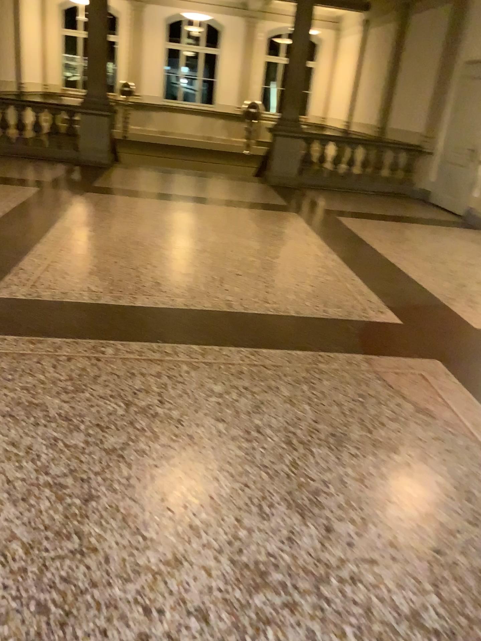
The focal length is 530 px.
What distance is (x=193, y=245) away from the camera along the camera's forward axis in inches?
192

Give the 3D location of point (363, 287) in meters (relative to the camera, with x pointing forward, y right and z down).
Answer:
(4.39, 1.02, -0.21)

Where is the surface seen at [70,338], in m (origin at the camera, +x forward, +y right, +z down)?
(2.98, -0.95, 0.14)

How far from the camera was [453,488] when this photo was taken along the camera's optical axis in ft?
6.90

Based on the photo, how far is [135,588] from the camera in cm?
152

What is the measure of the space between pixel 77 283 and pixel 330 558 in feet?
8.97

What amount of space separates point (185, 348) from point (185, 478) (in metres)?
1.13

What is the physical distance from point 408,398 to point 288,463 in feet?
3.05

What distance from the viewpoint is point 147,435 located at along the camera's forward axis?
7.15 ft

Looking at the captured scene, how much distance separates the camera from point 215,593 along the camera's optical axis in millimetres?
1528

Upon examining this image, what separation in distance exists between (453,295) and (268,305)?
69.8 inches

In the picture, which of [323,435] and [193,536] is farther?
[323,435]

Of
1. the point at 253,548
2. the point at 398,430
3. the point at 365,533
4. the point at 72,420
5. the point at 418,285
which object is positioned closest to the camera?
the point at 253,548

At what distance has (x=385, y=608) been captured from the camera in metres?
1.56

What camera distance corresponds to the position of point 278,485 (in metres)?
1.99

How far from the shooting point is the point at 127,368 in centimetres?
271

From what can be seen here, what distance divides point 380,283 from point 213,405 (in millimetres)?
2596

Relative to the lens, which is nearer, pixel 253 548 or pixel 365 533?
pixel 253 548

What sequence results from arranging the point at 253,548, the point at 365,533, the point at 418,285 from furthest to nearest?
1. the point at 418,285
2. the point at 365,533
3. the point at 253,548

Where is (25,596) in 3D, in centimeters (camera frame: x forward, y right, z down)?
(146, -59, 77)

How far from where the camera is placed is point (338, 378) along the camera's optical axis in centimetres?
286

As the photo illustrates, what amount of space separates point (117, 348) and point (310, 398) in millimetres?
1078

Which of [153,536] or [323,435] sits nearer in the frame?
[153,536]
